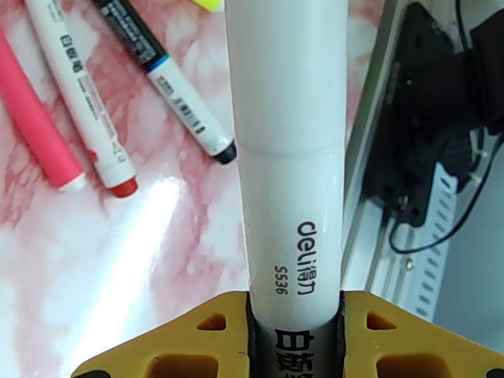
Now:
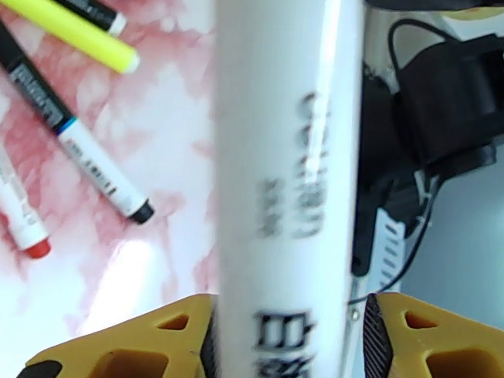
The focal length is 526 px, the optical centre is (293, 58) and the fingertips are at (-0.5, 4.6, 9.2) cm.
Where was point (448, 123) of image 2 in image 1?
out of view
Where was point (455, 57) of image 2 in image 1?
out of view
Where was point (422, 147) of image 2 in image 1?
[488, 104]
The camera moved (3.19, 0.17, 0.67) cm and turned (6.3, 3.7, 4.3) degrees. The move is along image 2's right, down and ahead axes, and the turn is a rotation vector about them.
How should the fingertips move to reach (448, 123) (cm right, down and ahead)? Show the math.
Same point in image 1: out of view, so can't triangulate
Depth ≈ 32.0 cm
Right of the camera ≈ 9.8 cm
Down from the camera ≈ 4.2 cm
Offset = (right, down, depth) - fingertips = (9.8, 4.2, 32.0) - (-0.5, 4.6, 9.2) = (10.3, -0.4, 22.8) cm
If I closed now, would that point be between the fingertips? no
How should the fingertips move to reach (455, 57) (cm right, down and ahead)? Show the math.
Same point in image 1: out of view, so can't triangulate
Depth ≈ 32.7 cm
Right of the camera ≈ 10.4 cm
Down from the camera ≈ 0.0 cm
Offset = (right, down, depth) - fingertips = (10.4, 0.0, 32.7) - (-0.5, 4.6, 9.2) = (10.9, -4.6, 23.5) cm
If I closed now, would that point be between the fingertips? no
